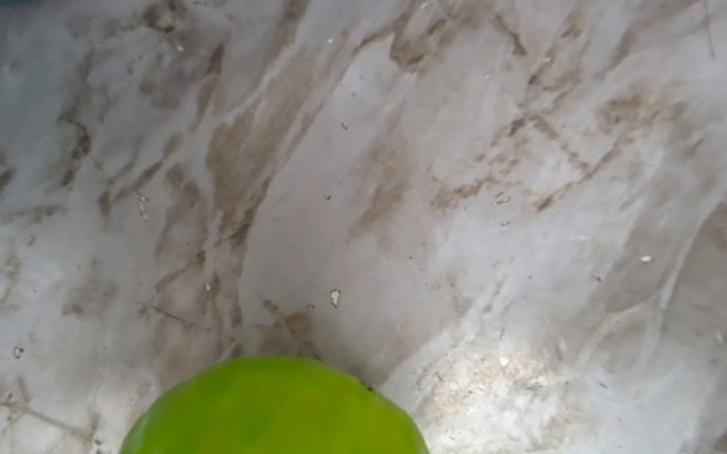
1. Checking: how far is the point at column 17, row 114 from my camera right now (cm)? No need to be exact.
10 cm
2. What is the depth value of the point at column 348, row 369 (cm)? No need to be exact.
12 cm
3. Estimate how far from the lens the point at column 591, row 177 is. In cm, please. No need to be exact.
11 cm
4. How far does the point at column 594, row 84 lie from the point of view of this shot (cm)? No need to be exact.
11 cm
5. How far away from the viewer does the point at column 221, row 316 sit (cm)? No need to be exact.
11 cm
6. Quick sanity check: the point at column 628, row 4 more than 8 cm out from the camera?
yes
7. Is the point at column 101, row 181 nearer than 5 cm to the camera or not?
no
